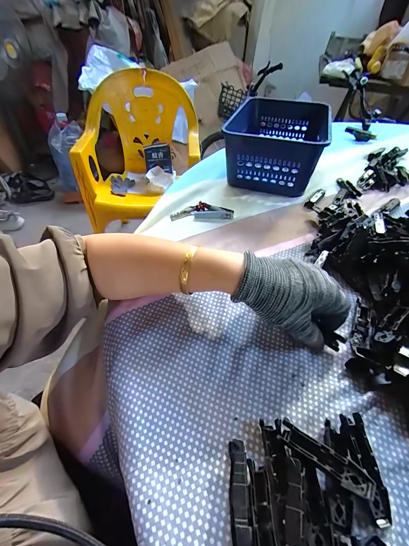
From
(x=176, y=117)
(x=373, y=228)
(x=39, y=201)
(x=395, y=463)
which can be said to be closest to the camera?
(x=395, y=463)

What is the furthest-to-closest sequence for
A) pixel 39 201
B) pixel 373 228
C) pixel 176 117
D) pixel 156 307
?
1. pixel 39 201
2. pixel 176 117
3. pixel 373 228
4. pixel 156 307

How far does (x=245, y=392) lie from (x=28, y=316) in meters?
0.204

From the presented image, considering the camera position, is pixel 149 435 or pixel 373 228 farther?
pixel 373 228

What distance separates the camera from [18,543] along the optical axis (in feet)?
0.558

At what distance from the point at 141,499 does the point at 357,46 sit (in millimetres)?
2769

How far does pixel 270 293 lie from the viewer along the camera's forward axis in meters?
0.219

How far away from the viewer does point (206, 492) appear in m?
0.188

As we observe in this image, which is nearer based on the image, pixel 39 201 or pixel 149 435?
pixel 149 435

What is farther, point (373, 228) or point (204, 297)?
point (373, 228)

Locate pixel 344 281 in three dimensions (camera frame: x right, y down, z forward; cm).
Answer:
(18.4, 1.2, 32.9)

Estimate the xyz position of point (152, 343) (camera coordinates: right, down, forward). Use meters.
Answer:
(-0.055, 0.074, 0.264)

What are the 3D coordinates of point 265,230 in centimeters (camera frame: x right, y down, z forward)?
(9.6, -6.7, 39.3)

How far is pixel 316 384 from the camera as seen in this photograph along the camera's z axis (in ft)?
0.794

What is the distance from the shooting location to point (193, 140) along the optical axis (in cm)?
122.8

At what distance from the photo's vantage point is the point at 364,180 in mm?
501

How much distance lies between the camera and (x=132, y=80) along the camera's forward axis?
1.195m

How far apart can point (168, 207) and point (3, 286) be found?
0.277 meters

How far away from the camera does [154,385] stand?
23.6cm

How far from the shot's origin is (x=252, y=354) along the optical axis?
26.0 cm

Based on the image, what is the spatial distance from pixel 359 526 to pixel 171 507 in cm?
13.5

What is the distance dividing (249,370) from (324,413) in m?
0.074

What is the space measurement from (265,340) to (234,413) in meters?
0.081
